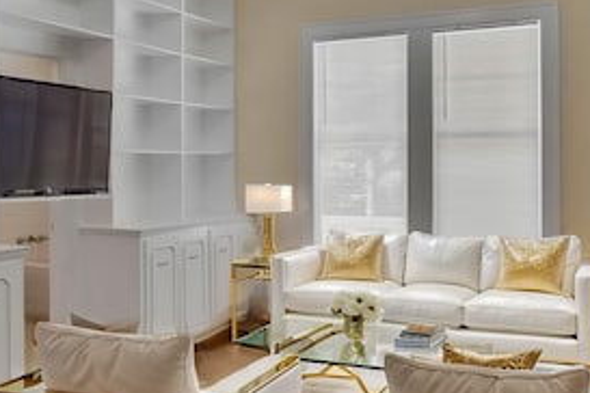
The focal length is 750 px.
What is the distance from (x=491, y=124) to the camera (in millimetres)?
5778

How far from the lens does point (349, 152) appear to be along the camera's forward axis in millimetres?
6232

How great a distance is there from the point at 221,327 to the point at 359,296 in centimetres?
215

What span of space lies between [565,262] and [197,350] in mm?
2647

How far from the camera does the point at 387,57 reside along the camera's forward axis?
608cm

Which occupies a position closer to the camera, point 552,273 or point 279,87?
point 552,273

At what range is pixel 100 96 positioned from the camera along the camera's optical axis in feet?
16.4

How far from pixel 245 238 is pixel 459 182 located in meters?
1.83

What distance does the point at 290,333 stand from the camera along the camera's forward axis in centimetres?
445

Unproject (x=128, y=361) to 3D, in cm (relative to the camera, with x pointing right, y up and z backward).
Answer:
(-52, -51, -235)

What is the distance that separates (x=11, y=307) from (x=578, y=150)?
13.1 feet

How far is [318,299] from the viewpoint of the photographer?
517 centimetres

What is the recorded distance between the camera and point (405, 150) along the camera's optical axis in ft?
19.8

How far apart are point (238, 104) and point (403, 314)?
8.44ft

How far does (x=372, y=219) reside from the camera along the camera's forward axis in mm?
6163

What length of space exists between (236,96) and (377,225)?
1686 millimetres

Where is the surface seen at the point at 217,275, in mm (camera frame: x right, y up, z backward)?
(-620, -622, -5977)

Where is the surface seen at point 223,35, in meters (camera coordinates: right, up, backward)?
(-0.63, 1.43, -6.61)

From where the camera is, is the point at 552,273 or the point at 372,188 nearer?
the point at 552,273

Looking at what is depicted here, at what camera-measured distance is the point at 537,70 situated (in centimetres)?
567
